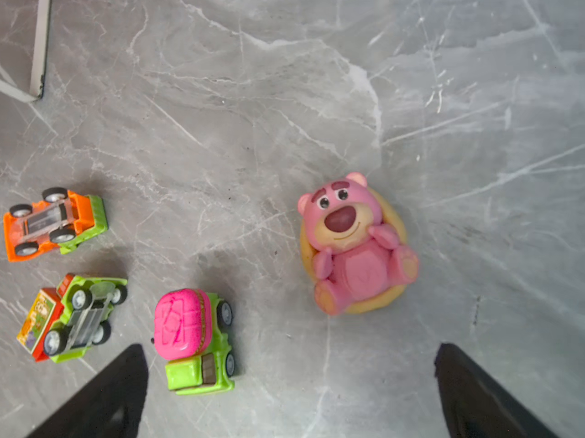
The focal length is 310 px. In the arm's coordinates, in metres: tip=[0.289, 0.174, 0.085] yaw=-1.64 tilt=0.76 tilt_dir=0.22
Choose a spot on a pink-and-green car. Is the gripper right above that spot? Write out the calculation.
Pink-and-green car: at (195, 342)
Where the gripper would land: (323, 321)
Offset right in the picture ≈ -0.057 m
Offset up in the picture ≈ -0.006 m
Picture right, in the arm's axes = (cos(yaw), sin(yaw)) = (cos(-1.64), sin(-1.64)) = (-0.069, -0.998)
Picture up, in the arm's axes = (-sin(yaw), cos(yaw)) = (0.998, -0.069)
Move = offset right × picture right + offset up × picture up = -0.057 × (-0.069, -0.998) + (-0.006) × (0.998, -0.069) = (-0.002, 0.057) m
Goal = tip + move = (0.289, 0.174) + (-0.002, 0.057) = (0.287, 0.231) m
Length of the move = √((-0.002)² + 0.057²) = 0.057 m
Lined up (within 0.02 m)? 0.057 ≥ 0.02, so no
